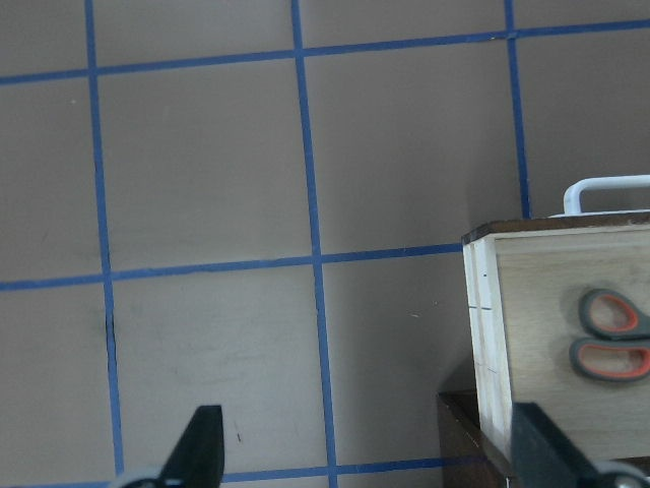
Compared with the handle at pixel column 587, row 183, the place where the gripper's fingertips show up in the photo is lower.
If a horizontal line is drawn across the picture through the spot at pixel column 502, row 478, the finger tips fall above it.
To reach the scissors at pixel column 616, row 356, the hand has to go right.
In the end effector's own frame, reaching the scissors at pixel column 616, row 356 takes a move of 23.8cm right, 6.4cm down and 24.0cm forward.
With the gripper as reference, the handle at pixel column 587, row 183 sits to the right.
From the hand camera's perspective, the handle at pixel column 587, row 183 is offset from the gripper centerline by 8.4cm up.
